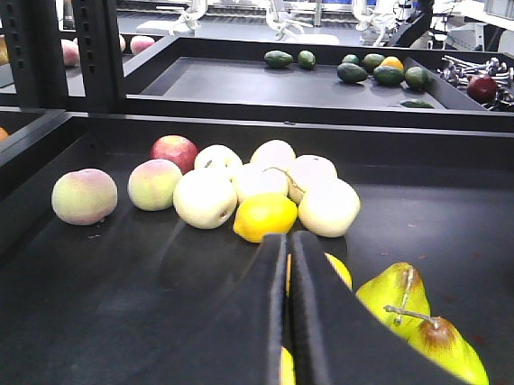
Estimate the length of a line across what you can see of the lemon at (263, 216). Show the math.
Physical size ≈ 8.8 cm
Endpoints: (233, 227), (295, 205)
Size in the image = √((295 - 233)² + (227 - 205)²) = 66 px
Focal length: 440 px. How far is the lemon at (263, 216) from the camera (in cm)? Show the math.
Distance = focal length × physical size / size in the image = 440 × 8.8 / 66 = 58.7 cm
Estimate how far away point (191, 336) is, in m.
0.070
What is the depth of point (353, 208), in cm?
59.4
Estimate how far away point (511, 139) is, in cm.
81.9
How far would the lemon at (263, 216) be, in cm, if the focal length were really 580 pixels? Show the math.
Distance = focal length × physical size / size in the image = 580 × 8.8 / 66 = 77.3 cm
